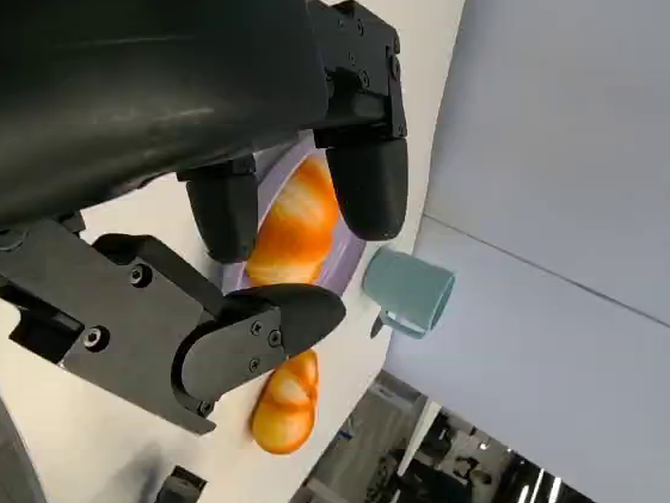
**Question:** How far does the point at 625,384 lie from the point of view of this shot? Answer in a sentence.
**Answer:** Seen from the camera, the point at 625,384 lies at a depth of 0.62 metres.

**Question:** the depth at the plated bread at 299,220? Answer in a sentence.
**Answer:** The camera depth at the plated bread at 299,220 is 0.29 metres.

**Question:** closer to camera: the table bread at 287,404 or the point at 628,380? Answer in a sentence.
**Answer:** Comparing the table bread at 287,404 with the point at 628,380, the nearer to the camera is the table bread at 287,404.

